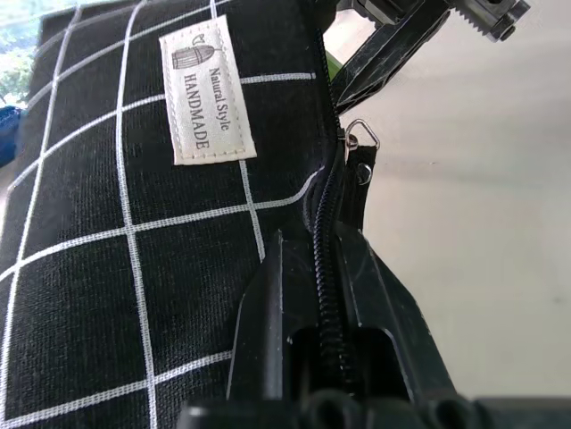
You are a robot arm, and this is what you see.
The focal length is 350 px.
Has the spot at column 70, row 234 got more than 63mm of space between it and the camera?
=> Yes.
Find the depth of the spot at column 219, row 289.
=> 9.3cm.
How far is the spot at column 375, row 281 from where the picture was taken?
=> 6.9cm.
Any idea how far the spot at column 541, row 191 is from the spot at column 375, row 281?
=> 14.3cm.
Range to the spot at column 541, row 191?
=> 16.4cm.
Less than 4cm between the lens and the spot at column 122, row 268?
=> No.
